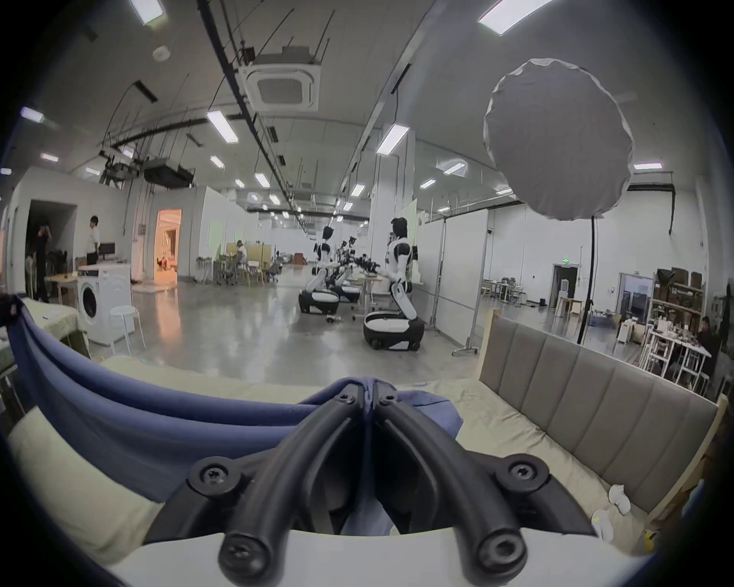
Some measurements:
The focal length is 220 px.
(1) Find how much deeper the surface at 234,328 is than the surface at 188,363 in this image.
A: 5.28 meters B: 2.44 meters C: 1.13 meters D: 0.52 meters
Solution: C
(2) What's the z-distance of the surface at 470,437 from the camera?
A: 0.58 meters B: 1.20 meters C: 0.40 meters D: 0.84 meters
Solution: A
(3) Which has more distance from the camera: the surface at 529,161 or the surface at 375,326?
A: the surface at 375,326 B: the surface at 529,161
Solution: A
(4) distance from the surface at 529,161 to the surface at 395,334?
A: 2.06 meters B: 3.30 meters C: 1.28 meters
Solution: A
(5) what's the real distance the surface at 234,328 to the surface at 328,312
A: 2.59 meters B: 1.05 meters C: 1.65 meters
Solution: C
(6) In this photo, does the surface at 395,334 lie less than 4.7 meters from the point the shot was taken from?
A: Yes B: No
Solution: A
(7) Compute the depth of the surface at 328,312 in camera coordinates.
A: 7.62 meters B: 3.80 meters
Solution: B
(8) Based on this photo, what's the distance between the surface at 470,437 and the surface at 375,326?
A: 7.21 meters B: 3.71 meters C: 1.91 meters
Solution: C
